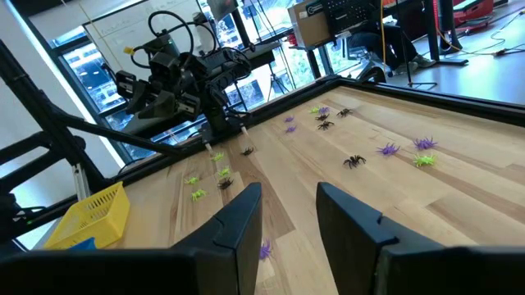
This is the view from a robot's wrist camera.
If grasping right here misses the black spider @ [353, 161], should the retry be further to the left or right in the camera view?
A: right B: left
Answer: A: right
To centre the purple spider @ [425, 143] in view, should the wrist camera pan right or left?
A: right B: left
Answer: A: right
